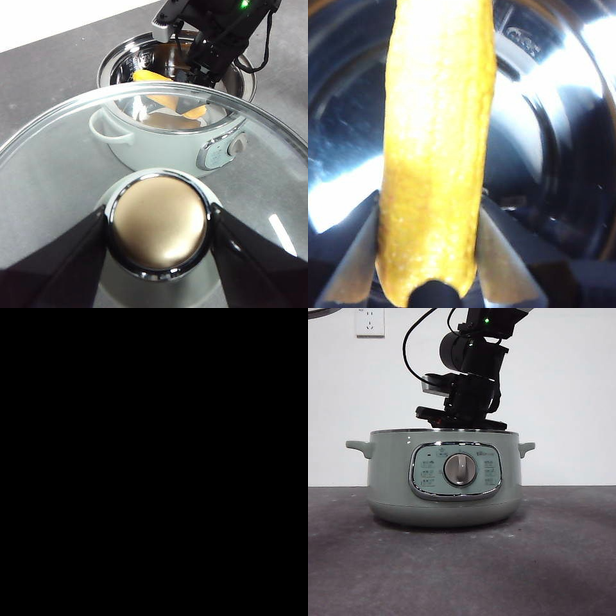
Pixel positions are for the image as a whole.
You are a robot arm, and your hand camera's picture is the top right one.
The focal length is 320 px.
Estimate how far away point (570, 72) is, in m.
0.147
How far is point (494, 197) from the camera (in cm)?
16.9
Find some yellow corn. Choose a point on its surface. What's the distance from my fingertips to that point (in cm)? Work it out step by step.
Where the fingertips would meet: at (430, 198), depth: about 13.4 cm
Yellow corn: at (435, 145), depth: about 9.3 cm
Ahead = object depth - fingertip depth = 9.3 - 13.4 = -4.1 cm
Right of the fingertips: about 0.2 cm
Down from the fingertips: about -2.3 cm
Total distance = sqrt(ahead^2 + right^2 + down^2) = sqrt((-4.1)^2 + 0.2^2 + (-2.3)^2) = 4.7 cm
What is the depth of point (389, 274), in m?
0.098
